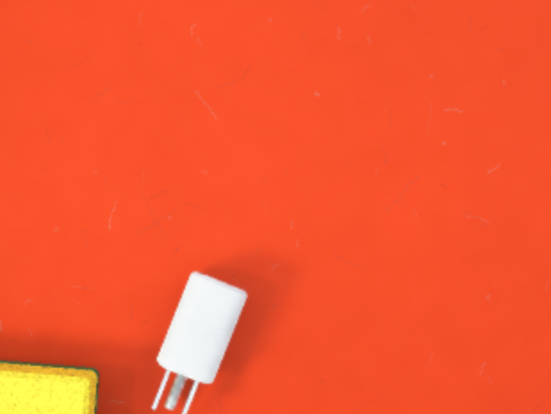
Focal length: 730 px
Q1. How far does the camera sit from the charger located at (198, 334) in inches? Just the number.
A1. 11.6

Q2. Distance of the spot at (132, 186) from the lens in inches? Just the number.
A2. 12.7

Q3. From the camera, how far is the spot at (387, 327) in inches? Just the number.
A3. 13.0

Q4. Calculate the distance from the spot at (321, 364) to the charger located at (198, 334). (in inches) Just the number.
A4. 2.5

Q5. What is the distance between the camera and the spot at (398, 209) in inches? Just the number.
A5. 13.1

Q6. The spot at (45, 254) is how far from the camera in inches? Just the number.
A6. 12.5

